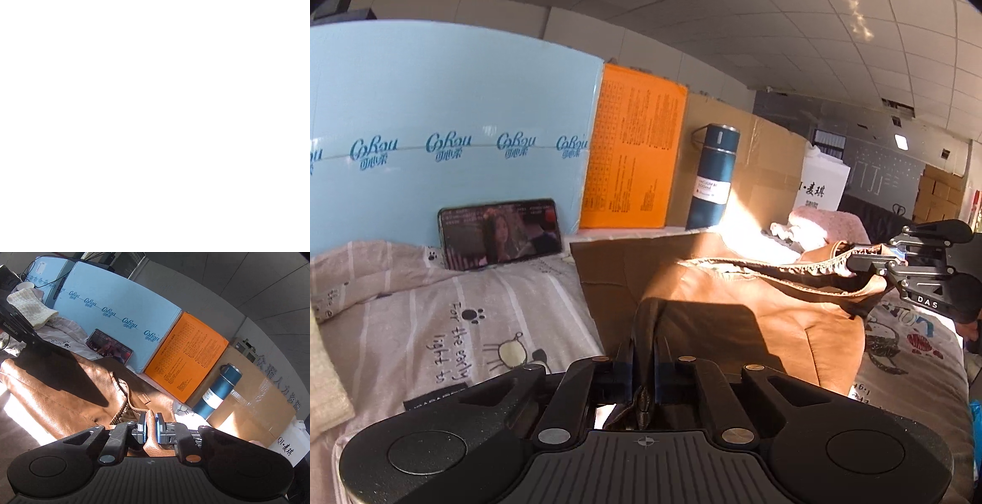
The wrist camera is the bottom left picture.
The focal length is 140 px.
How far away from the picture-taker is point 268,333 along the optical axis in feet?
10.047

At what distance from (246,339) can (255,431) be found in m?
3.874

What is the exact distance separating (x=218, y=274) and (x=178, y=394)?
319.0 centimetres

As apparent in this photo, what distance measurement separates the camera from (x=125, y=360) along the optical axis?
1.628 feet

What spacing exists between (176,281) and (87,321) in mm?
4016

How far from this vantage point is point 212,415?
528 mm

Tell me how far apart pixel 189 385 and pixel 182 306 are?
12.267 feet

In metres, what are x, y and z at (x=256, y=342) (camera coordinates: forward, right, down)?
(3.366, 2.924, -1.045)

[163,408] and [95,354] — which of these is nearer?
[163,408]

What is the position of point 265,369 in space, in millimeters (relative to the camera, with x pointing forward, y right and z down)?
(3468, 3305, -261)

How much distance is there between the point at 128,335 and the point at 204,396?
1.091ft

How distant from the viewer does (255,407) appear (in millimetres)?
455

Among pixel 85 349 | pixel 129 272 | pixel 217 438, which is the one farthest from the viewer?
pixel 129 272

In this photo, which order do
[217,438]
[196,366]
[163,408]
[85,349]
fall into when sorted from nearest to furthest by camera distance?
[217,438], [163,408], [85,349], [196,366]

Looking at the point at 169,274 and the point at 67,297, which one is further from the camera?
the point at 169,274

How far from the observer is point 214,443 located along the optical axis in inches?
2.67

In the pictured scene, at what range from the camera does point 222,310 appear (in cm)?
345.8

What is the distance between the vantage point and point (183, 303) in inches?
142.20

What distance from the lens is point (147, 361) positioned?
1.721 feet

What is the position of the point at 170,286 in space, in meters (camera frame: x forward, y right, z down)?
(3.539, 0.458, -2.595)

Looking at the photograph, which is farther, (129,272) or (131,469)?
(129,272)

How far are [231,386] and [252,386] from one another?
126 millimetres

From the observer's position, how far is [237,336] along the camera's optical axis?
3.493m
